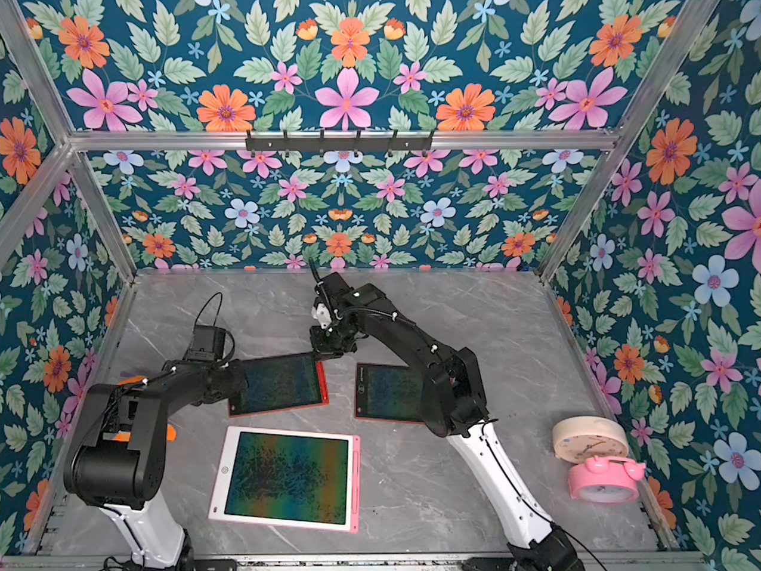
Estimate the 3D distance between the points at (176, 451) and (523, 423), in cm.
74.7
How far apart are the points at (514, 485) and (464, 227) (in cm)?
69.7
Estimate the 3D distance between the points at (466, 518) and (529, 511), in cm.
18.4
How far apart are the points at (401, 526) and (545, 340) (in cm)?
58.9
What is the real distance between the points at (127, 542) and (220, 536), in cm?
25.6
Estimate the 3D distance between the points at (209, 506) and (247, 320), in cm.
45.6
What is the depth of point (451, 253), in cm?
123.0
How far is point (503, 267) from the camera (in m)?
1.270
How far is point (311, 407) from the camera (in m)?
0.969
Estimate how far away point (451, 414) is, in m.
0.676
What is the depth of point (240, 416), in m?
0.961
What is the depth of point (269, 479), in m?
0.865
